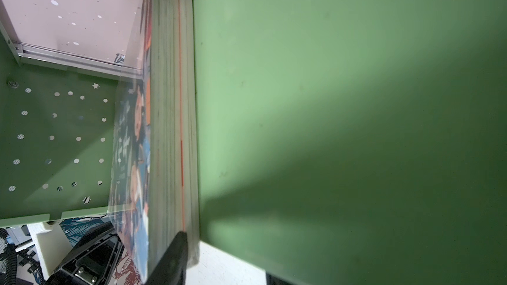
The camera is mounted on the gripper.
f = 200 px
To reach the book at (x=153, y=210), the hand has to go left.
